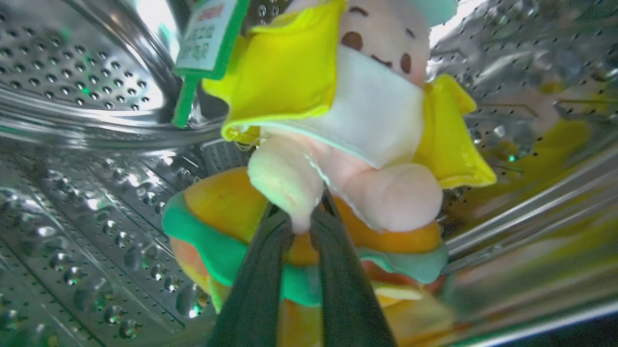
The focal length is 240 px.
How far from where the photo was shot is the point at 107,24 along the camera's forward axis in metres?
0.215

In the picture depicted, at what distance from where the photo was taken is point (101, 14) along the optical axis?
208 millimetres

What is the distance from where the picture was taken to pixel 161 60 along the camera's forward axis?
25.5 cm

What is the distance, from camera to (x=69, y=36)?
211 mm

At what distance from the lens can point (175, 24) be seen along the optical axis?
0.763 feet

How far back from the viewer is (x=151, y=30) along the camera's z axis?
232 millimetres

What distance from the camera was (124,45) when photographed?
232 millimetres
